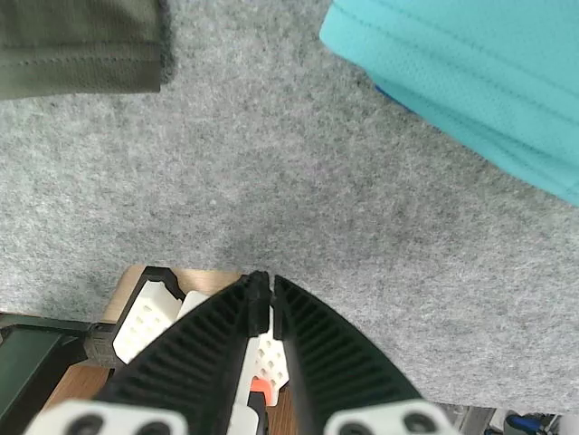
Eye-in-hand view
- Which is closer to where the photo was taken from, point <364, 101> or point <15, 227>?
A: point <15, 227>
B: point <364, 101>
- B
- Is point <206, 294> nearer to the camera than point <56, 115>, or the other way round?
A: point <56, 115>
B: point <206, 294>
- A
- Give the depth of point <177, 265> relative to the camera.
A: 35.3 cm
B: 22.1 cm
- B
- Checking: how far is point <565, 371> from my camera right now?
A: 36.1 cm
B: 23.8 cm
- B
